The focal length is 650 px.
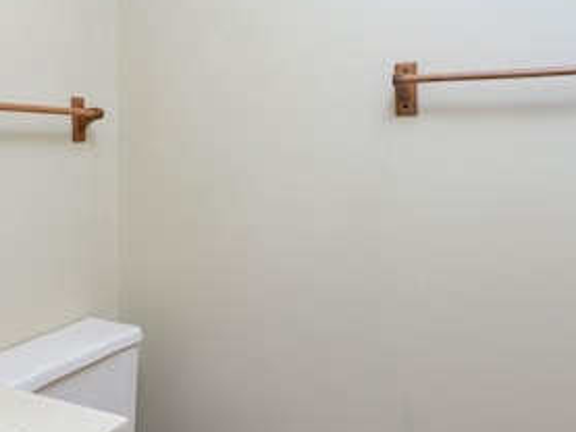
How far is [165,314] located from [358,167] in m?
0.72

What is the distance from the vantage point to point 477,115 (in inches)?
61.9

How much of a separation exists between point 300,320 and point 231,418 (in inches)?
14.3

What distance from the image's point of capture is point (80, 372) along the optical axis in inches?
59.7

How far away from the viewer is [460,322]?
1628mm

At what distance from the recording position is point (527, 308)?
62.0 inches

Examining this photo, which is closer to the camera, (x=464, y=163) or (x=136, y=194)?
(x=464, y=163)

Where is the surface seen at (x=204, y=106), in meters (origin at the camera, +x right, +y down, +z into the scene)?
(-0.24, -0.31, 1.80)

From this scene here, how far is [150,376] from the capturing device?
1950 millimetres

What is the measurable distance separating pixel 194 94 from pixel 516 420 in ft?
3.74

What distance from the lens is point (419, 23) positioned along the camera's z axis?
1592 mm

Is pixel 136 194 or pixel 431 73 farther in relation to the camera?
pixel 136 194

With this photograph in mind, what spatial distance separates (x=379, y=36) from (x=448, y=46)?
0.54 ft

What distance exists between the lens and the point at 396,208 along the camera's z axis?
1.65m

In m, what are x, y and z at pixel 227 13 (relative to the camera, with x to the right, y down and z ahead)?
(-0.17, -0.56, 1.75)

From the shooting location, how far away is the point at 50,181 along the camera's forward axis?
164 centimetres

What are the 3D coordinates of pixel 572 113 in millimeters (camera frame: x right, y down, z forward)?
(607, -229, 1505)

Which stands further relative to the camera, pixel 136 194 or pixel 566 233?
pixel 136 194

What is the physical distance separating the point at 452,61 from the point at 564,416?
83 cm

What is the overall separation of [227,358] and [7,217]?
2.40 feet

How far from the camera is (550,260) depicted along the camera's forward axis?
5.08 ft
